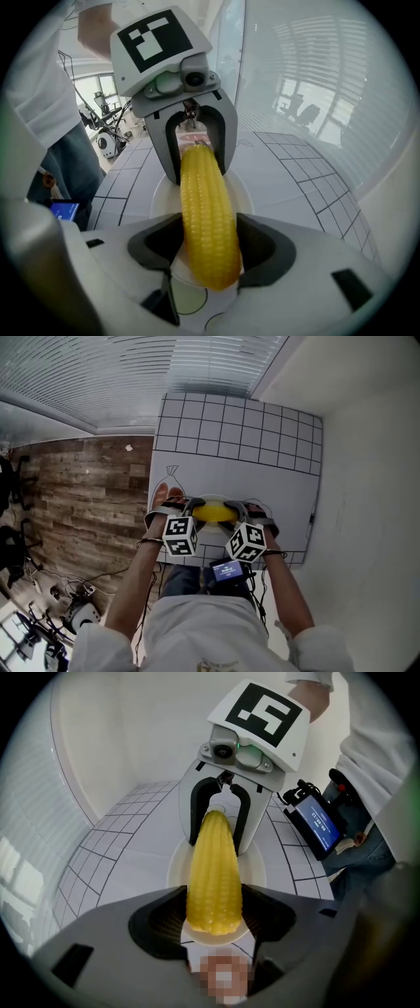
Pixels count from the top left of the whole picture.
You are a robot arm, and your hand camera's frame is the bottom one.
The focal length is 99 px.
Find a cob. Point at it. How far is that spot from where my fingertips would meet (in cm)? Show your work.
Where the fingertips would meet: pixel (217, 884), depth ~ 11.0 cm
Cob: pixel (214, 875), depth ~ 8.2 cm
Ahead = object depth - fingertip depth = 8.2 - 11.0 = -2.8 cm
Right of the fingertips ~ -0.5 cm
Down from the fingertips ~ -2.2 cm
Straight-line distance = sqrt(ahead**2 + right**2 + down**2) = sqrt((-2.8)**2 + (-0.5)**2 + (-2.2)**2) = 3.6 cm
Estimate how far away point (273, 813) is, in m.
0.220
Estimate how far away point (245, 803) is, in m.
0.106
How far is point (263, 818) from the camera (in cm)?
20.4
